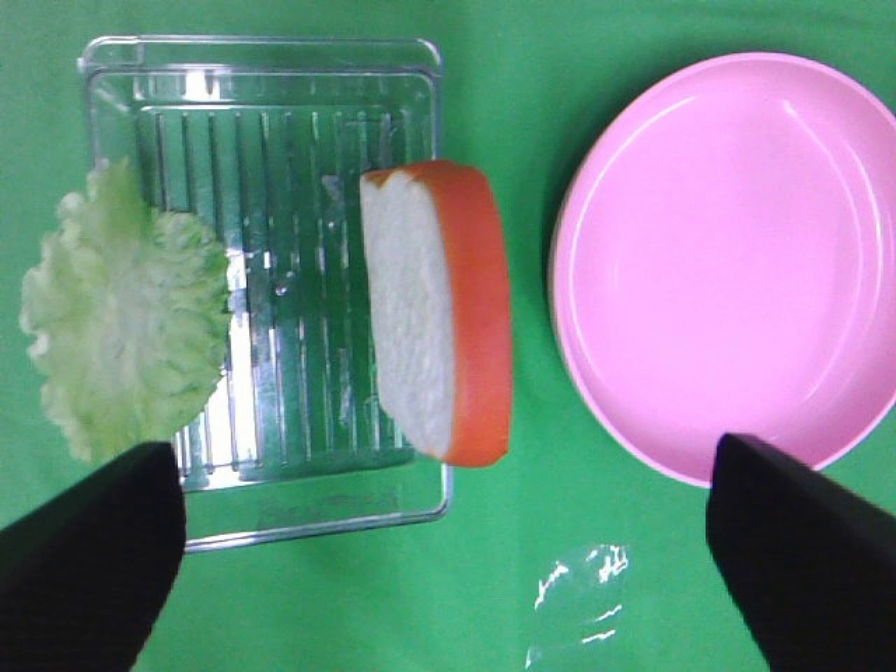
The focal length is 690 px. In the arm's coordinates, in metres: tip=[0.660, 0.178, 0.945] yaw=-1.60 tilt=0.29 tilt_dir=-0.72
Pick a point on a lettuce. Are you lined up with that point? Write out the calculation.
Lettuce: pixel (126, 318)
Where the gripper would land: (352, 308)
Offset right in the image: about -0.090 m
Offset up in the image: about 0.001 m
Image right, in the arm's axes = (cos(yaw), sin(yaw)) = (cos(-1.60), sin(-1.60)) = (-0.029, -1.000)
Image up, in the arm's axes = (-sin(yaw), cos(yaw)) = (1.000, -0.029)
Move = offset right * image right + offset up * image up = -0.090 * (-0.029, -1.000) + 0.001 * (1.000, -0.029) = (0.004, 0.090) m
Target = tip + move = (0.660, 0.178) + (0.004, 0.090) = (0.664, 0.268) m
Distance to move = sqrt(0.004^2 + 0.090^2) = 0.090 m
Lined up (within 0.02 m)? 0.090 >= 0.02, so no
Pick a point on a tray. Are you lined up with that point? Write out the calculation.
Tray: pixel (254, 133)
Where the gripper would land: (352, 308)
Offset right in the image: about -0.043 m
Offset up in the image: about 0.079 m
Image right, in the arm's axes = (cos(yaw), sin(yaw)) = (cos(-1.60), sin(-1.60)) = (-0.029, -1.000)
Image up, in the arm's axes = (-sin(yaw), cos(yaw)) = (1.000, -0.029)
Move = offset right * image right + offset up * image up = -0.043 * (-0.029, -1.000) + 0.079 * (1.000, -0.029) = (0.080, 0.041) m
Target = tip + move = (0.660, 0.178) + (0.080, 0.041) = (0.740, 0.219) m
Distance to move = sqrt(0.080^2 + 0.041^2) = 0.090 m
Lined up (within 0.02 m)? 0.090 >= 0.02, so no
